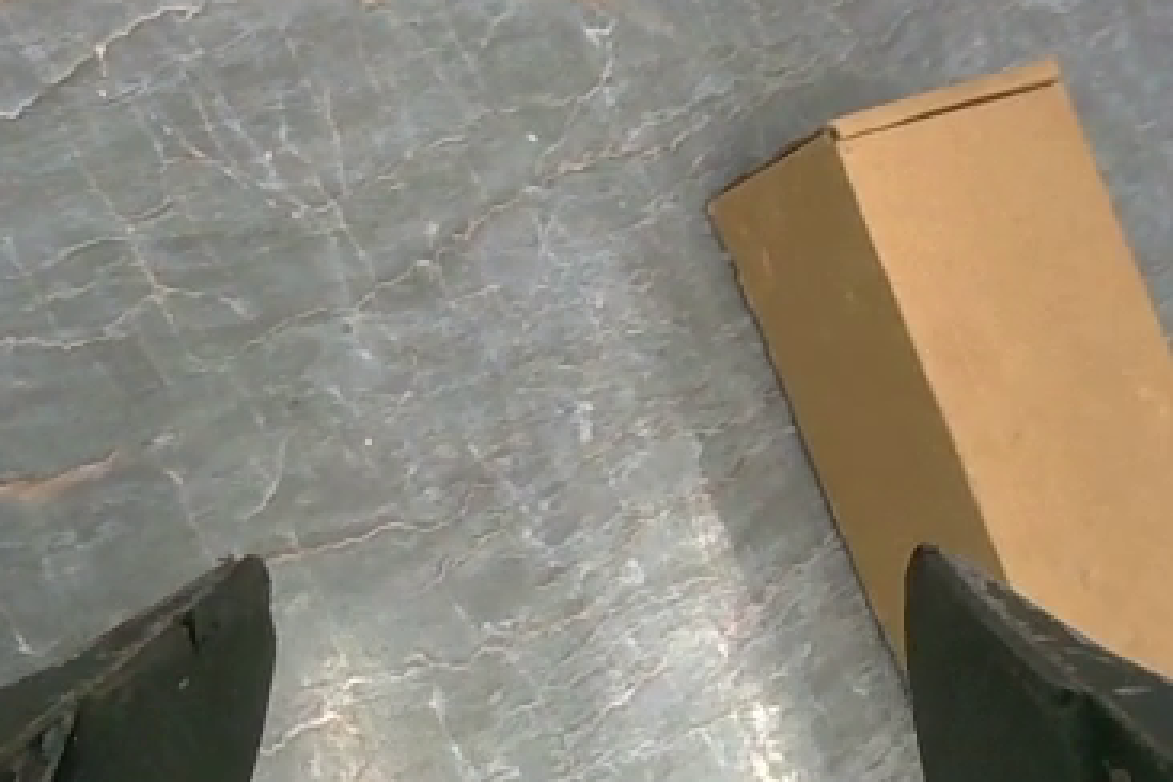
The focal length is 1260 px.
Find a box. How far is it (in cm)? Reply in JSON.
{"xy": [943, 283], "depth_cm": 30.6}
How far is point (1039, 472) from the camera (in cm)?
31.3
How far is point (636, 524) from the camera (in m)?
0.312
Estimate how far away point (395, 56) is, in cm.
30.5
